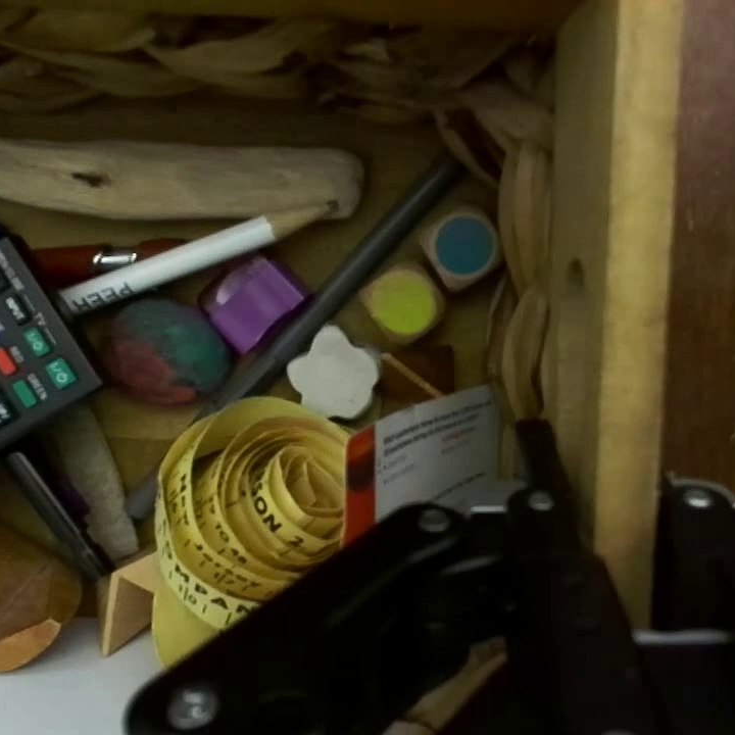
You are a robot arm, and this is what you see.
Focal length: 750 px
Input: If this photo were flipped top-to-bottom, on which side of centre would the yellow tape measure be: left or right?
Output: Left
Input: Which vertical edge of the frame is the closest one to the purple sharpener, right or left?
Output: Left
Input: In a y-up frame laid over the photo, is the y component of the offset vector from the yellow tape measure toward the purple sharpener negative or positive?
Output: Positive
Input: Sweeping sideways from the photo's centre, which direction gets you to the purple sharpener before you hit the edge, right or left?
Output: Left
